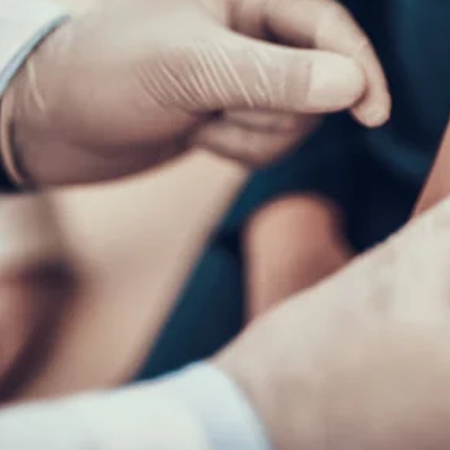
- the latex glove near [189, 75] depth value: 46.7 centimetres
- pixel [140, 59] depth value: 47.1 centimetres
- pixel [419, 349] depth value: 36.5 centimetres
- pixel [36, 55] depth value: 49.6 centimetres
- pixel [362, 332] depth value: 36.9 centimetres
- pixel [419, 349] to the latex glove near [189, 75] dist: 15.4 centimetres
